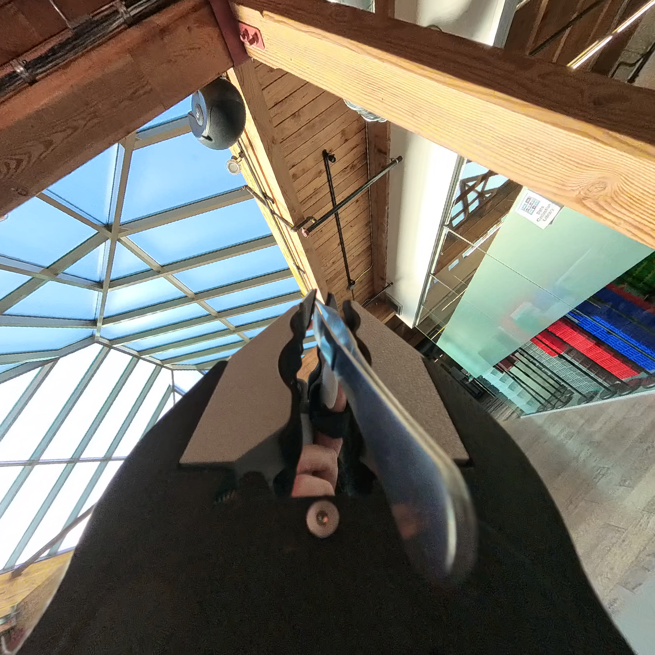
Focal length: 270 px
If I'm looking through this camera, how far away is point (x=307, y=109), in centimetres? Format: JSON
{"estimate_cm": 230.4}
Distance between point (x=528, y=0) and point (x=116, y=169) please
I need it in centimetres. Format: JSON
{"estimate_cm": 439.3}
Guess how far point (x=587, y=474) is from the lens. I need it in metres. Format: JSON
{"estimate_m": 2.235}
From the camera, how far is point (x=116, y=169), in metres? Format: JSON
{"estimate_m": 2.805}
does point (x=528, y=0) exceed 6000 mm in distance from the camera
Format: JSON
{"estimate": false}
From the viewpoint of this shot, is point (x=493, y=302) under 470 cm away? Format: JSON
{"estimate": true}
